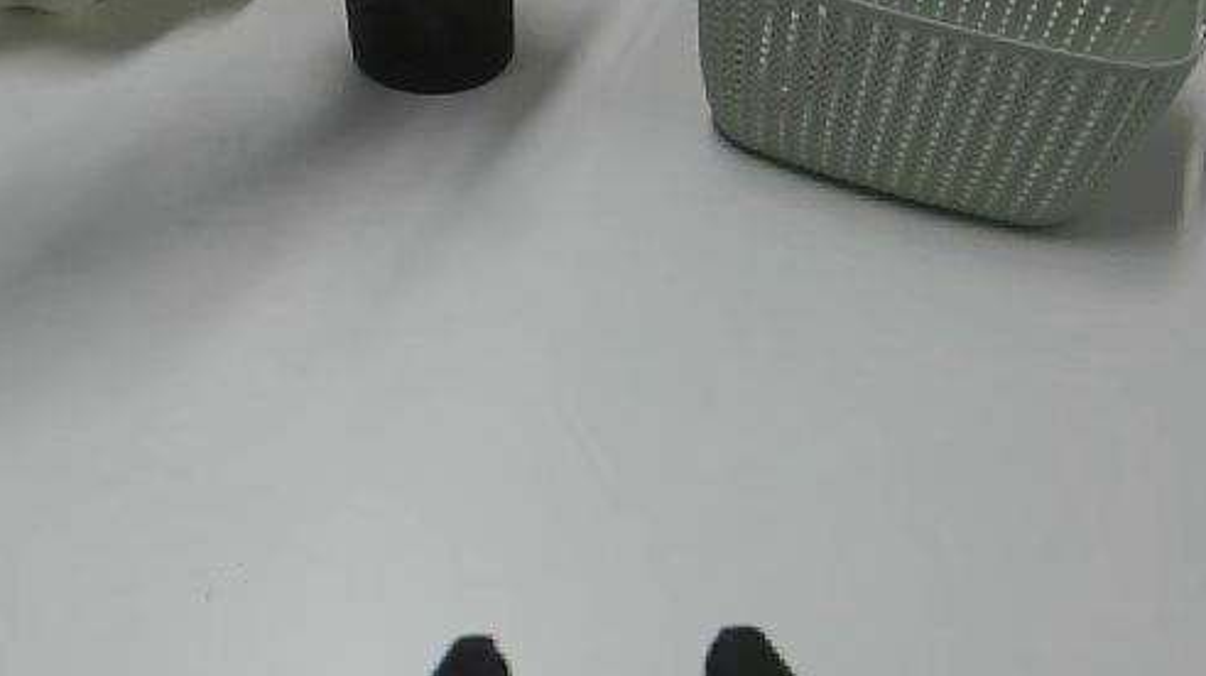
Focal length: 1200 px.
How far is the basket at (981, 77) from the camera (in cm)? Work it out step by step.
Physical size ≈ 19.1 cm
Opposite edges: (704, 80), (1185, 80)
Size in the image = 1185 − 704 = 481 px
Depth = focal length × physical size ÷ size in the image = 1200 × 19.1 ÷ 481 = 47.7 cm
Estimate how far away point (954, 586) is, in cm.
40.3
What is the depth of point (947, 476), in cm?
43.2
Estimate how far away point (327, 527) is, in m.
0.399
